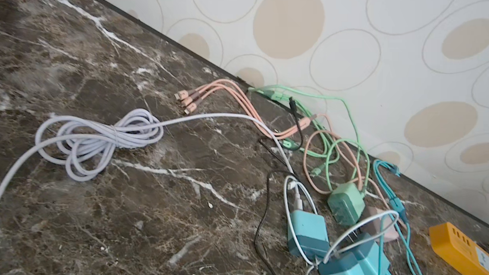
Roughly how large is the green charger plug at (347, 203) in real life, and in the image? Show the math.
True size ≈ 5.2 cm
Edges: (332, 214), (361, 194)
Apparent size = sqrt((361 - 332)^2 + (214 - 194)^2) = 35 px
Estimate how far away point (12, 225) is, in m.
0.21
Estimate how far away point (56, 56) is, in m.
0.31
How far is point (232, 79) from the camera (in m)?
0.44
